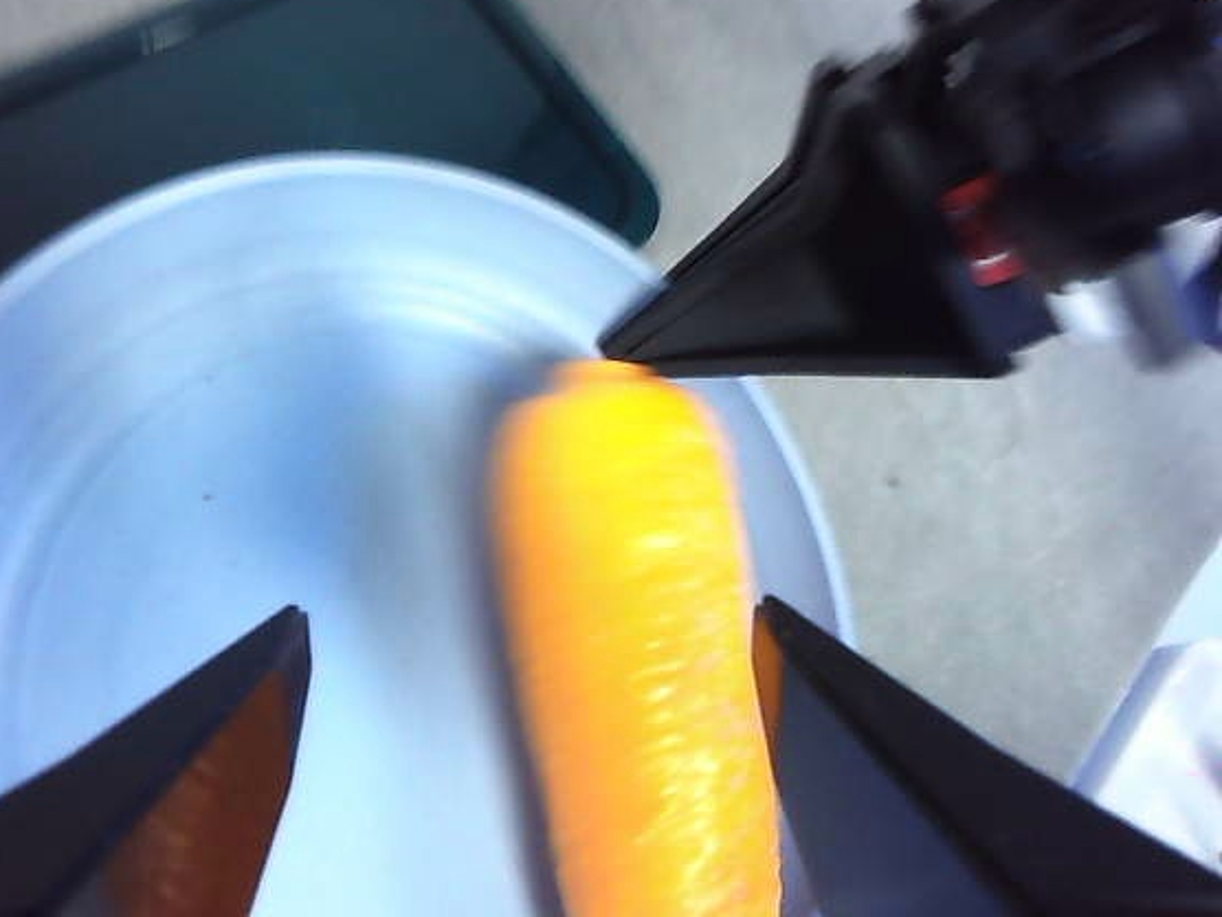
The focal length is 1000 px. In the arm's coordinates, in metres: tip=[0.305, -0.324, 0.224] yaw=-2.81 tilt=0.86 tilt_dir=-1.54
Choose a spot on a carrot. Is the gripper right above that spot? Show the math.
Carrot: pixel (642, 614)
Spot straight below the gripper: (322, 778)
Gap right in the image ≈ 0.050 m
Gap up in the image ≈ 0.023 m
Image right, in the arm's axes = (cos(yaw), sin(yaw)) = (cos(-2.81), sin(-2.81)) = (-0.946, -0.326)
Image up, in the arm's axes = (-sin(yaw), cos(yaw)) = (0.326, -0.946)
Move = gap right × image right + gap up × image up = 0.050 × (-0.946, -0.326) + 0.023 × (0.326, -0.946) = (-0.040, -0.038) m
Goal = tip + move = (0.305, -0.324) + (-0.040, -0.038) = (0.265, -0.362) m
Distance to move = √((-0.040)² + (-0.038)²) = 0.055 m
Lined up (within 0.02 m)? 0.055 ≥ 0.02, so no
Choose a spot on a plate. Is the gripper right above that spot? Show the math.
Plate: pixel (214, 412)
Spot straight below the gripper: (322, 778)
Gap right in the image ≈ -0.044 m
Gap up in the image ≈ 0.073 m
Image right, in the arm's axes = (cos(yaw), sin(yaw)) = (cos(-2.81), sin(-2.81)) = (-0.946, -0.326)
Image up, in the arm's axes = (-sin(yaw), cos(yaw)) = (0.326, -0.946)
Move = gap right × image right + gap up × image up = -0.044 × (-0.946, -0.326) + 0.073 × (0.326, -0.946) = (0.065, -0.055) m
Goal = tip + move = (0.305, -0.324) + (0.065, -0.055) = (0.370, -0.379) m
Distance to move = √(0.065² + (-0.055)²) = 0.085 m
Lined up (within 0.02 m)? 0.085 ≥ 0.02, so no
